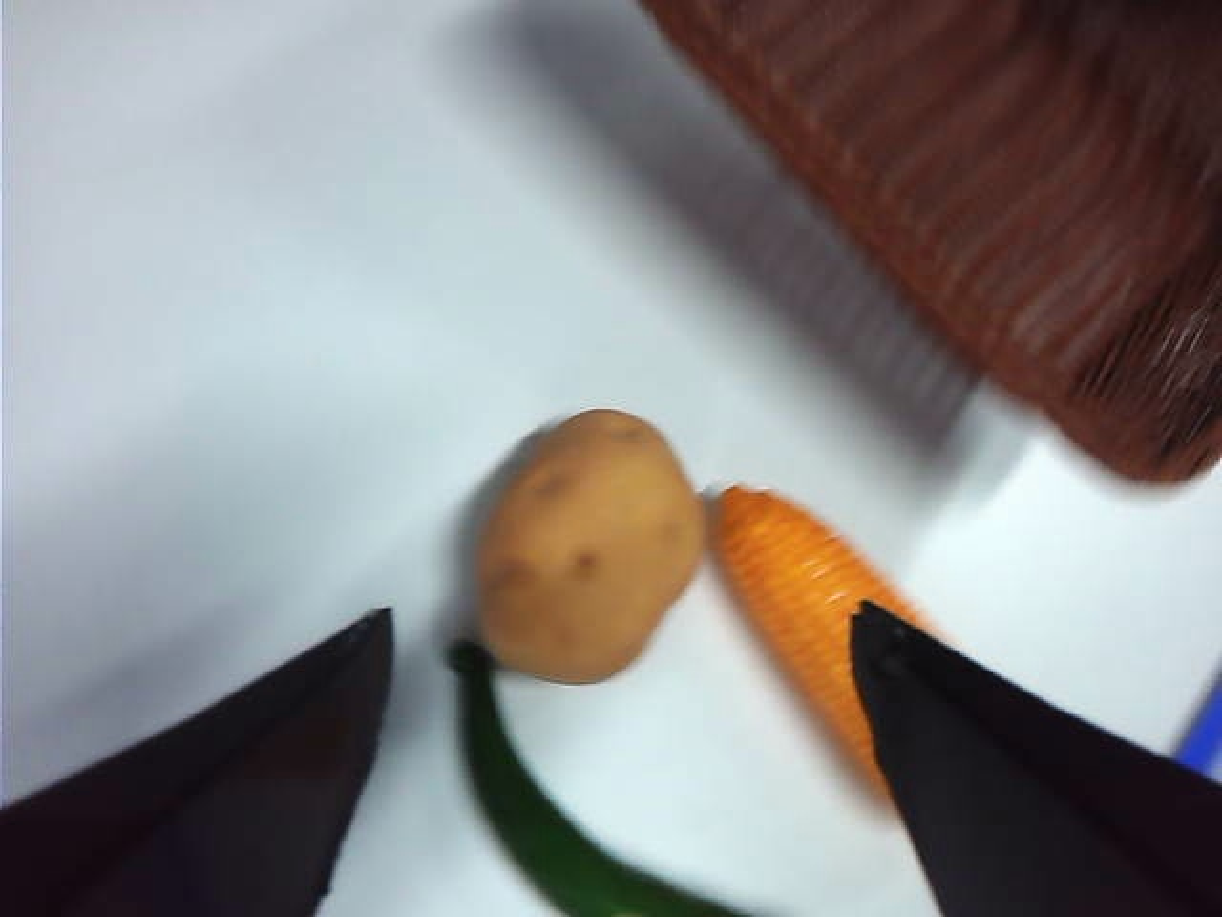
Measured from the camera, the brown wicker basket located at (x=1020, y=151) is 14 in away.
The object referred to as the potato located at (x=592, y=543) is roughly 3 in long.
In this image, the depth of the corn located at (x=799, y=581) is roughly 11 in.
